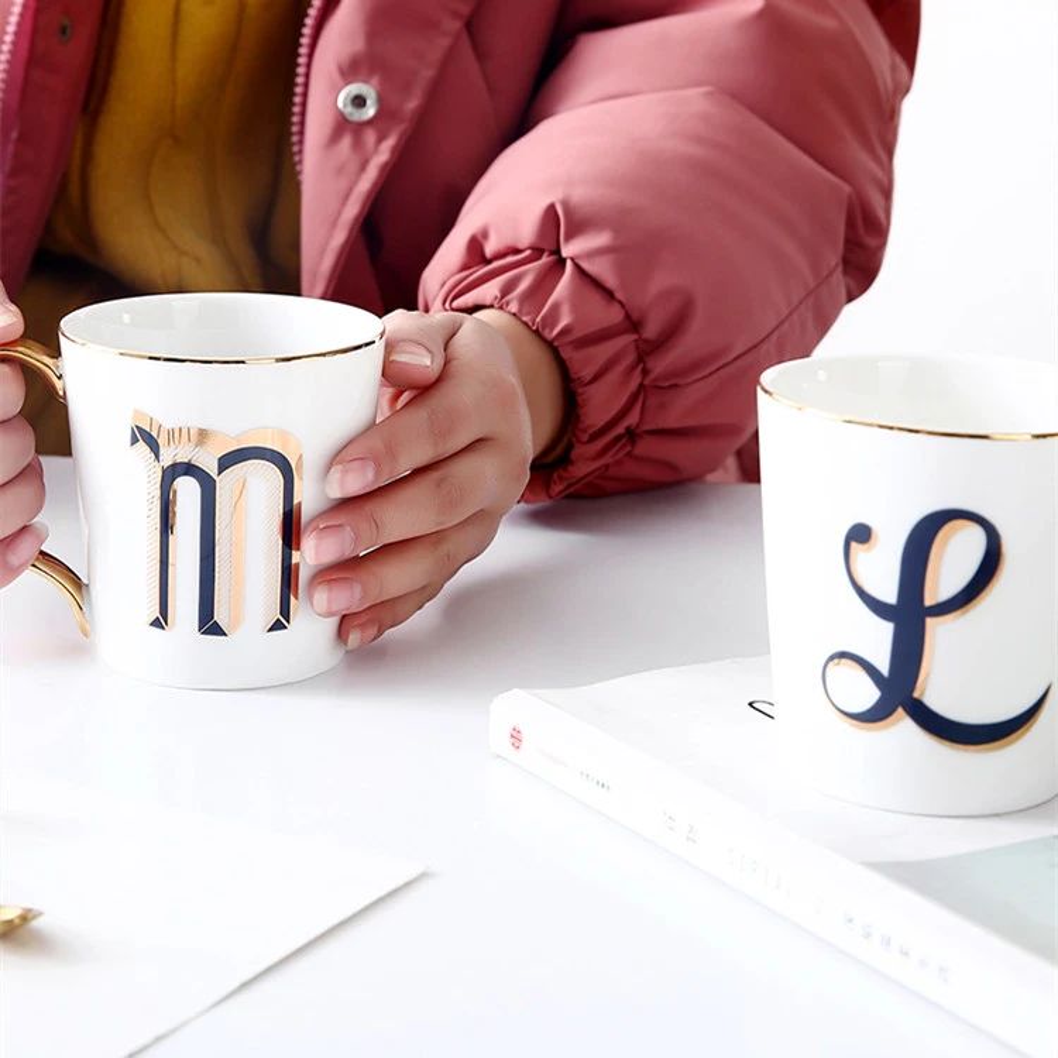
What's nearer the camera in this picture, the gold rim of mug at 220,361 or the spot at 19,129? the gold rim of mug at 220,361
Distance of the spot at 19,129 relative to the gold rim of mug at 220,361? 32.5 cm
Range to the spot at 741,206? 82.5 cm
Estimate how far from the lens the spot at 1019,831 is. 54.3 cm
